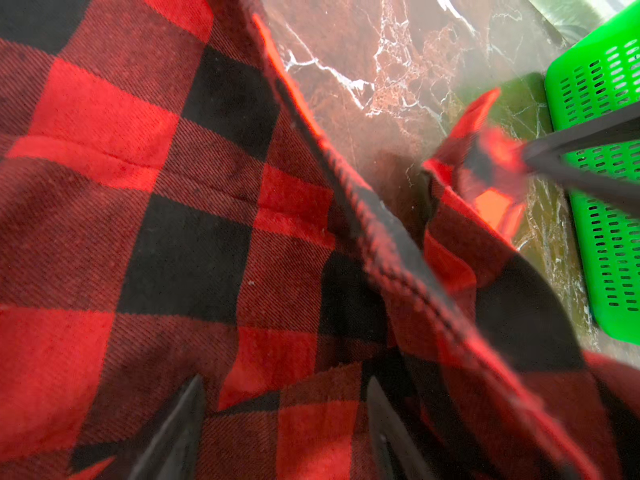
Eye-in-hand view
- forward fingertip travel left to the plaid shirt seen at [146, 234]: 2 centimeters.
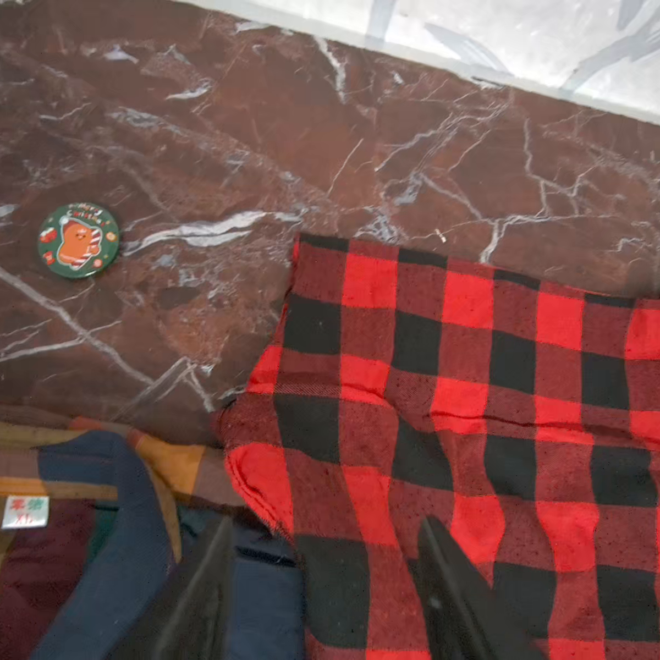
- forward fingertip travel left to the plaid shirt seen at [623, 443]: 14 centimeters.
